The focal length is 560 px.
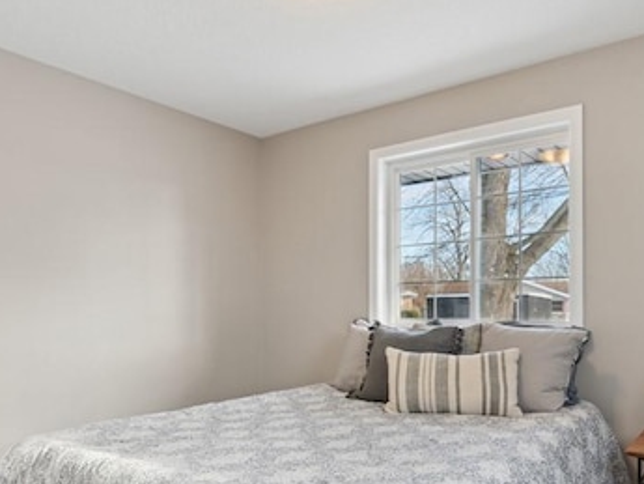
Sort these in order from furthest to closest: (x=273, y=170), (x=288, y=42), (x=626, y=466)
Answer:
(x=273, y=170) > (x=288, y=42) > (x=626, y=466)

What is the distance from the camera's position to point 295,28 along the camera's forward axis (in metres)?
2.76

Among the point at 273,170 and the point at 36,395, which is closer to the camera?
the point at 36,395

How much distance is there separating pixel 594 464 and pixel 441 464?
35.8 inches

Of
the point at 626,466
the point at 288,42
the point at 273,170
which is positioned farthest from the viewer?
the point at 273,170

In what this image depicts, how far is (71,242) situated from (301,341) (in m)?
1.61

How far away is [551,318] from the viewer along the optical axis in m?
2.92

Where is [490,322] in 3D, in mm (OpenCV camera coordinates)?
(955, 459, 3088)

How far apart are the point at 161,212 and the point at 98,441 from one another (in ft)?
6.57

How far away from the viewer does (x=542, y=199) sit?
120 inches

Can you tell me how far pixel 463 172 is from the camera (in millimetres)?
3426

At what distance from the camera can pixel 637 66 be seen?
8.84 feet

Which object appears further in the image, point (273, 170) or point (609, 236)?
point (273, 170)

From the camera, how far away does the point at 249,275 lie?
4.23 metres

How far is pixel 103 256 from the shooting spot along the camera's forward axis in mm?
3357

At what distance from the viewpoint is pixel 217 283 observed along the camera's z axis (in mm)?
4003

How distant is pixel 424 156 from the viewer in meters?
3.55

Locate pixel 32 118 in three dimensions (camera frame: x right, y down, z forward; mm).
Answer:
(-1517, -632, 3140)

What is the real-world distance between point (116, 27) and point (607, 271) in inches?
103

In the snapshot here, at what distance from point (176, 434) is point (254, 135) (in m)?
2.77

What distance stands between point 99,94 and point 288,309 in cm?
181

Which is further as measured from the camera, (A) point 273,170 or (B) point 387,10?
(A) point 273,170

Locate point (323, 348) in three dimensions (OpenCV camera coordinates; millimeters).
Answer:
(17, 743, 3816)
